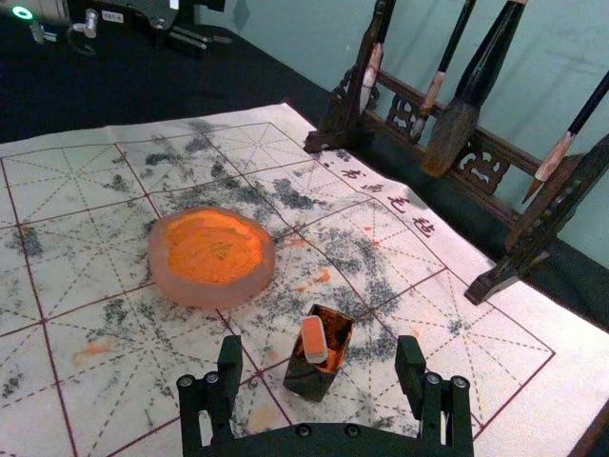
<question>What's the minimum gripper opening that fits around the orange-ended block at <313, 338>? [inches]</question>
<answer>0.5 inches</answer>
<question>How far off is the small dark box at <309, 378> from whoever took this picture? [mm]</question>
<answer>205 millimetres</answer>
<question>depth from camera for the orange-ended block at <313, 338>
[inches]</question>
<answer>7.1 inches</answer>
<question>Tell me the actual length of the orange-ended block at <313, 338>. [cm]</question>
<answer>2.4 centimetres</answer>
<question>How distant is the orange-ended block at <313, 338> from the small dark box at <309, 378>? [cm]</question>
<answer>3.8 centimetres</answer>
